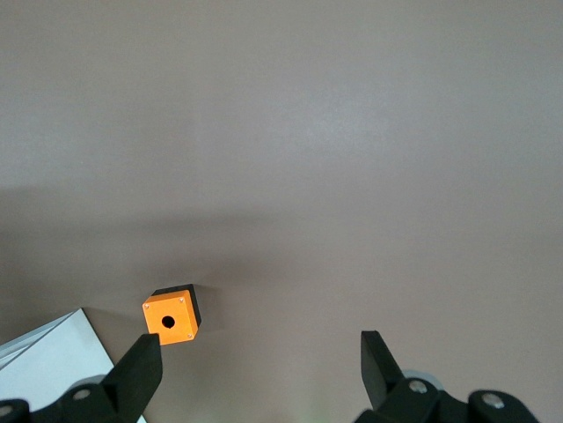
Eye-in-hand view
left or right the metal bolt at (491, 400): right
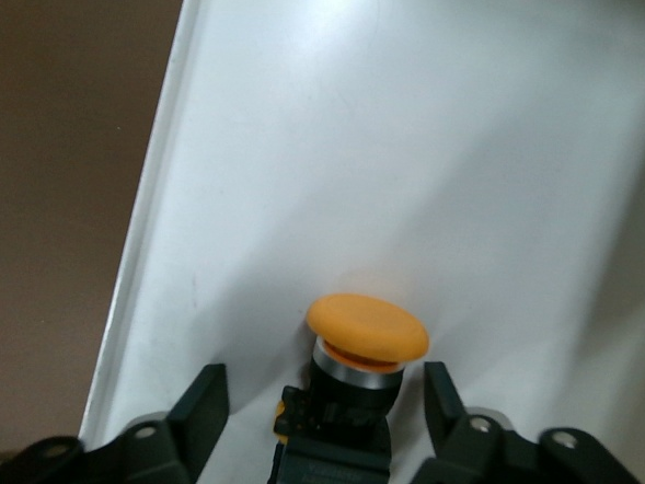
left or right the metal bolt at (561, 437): right
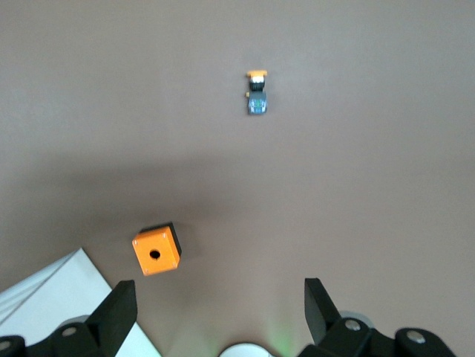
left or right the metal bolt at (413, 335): right
